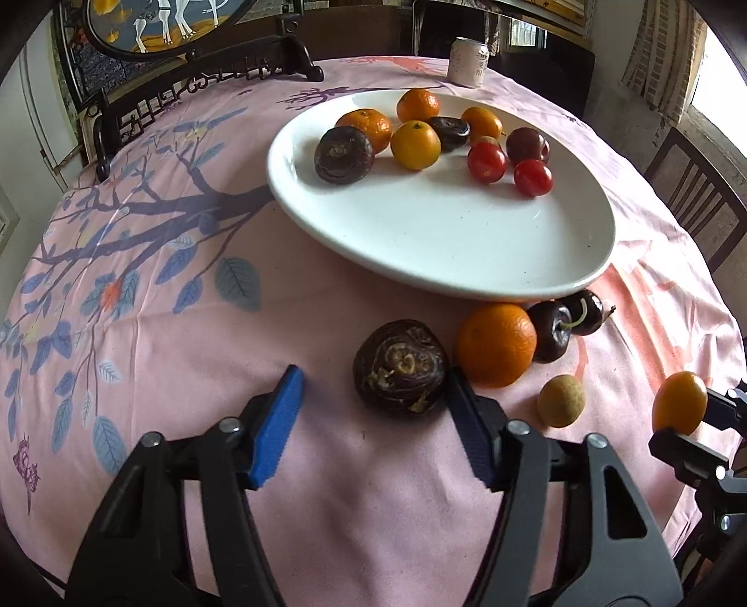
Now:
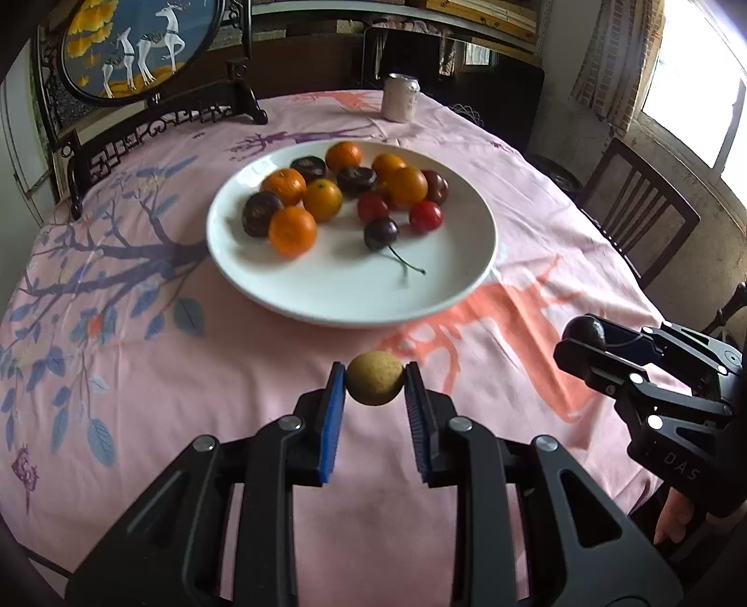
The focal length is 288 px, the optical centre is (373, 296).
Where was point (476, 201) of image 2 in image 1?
[580, 167]
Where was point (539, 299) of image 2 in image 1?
[644, 284]
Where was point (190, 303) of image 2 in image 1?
[240, 265]
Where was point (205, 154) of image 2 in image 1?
[254, 106]
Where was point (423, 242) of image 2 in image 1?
[532, 206]
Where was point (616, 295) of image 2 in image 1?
[700, 289]
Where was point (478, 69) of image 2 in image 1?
[524, 50]
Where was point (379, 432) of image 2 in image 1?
hidden
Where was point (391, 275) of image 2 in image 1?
[507, 239]
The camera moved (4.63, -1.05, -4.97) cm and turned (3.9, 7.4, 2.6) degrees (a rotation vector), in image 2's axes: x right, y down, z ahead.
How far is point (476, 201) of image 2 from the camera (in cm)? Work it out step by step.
In image 1: (580, 167)
Lens distortion: too large to triangulate
Depth: about 26.0 cm
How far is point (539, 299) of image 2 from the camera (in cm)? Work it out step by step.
In image 1: (644, 284)
Lens distortion: too large to triangulate
Depth: about 23.2 cm
